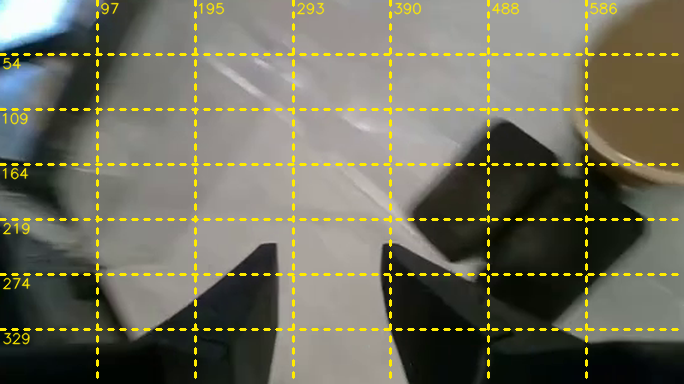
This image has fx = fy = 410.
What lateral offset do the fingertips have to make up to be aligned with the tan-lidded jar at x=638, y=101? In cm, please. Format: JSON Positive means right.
{"right_cm": 8.5}

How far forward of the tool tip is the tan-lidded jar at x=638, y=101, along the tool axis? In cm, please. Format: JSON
{"result_cm": 1.8}

